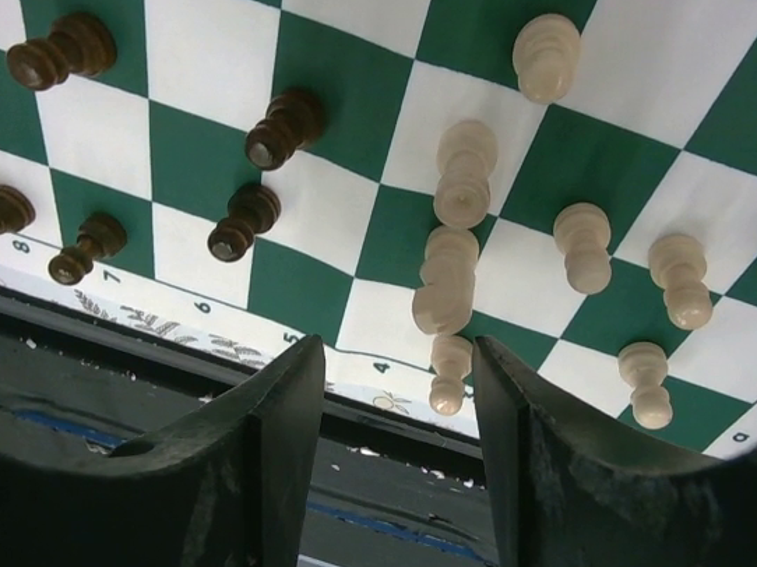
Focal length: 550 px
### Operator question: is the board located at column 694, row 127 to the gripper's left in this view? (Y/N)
N

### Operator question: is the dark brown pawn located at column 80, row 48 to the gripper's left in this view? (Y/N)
Y

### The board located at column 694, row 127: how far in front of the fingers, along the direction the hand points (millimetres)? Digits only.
38

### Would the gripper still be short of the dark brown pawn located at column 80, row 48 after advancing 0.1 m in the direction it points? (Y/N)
N

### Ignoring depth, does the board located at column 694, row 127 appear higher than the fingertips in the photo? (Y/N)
Y

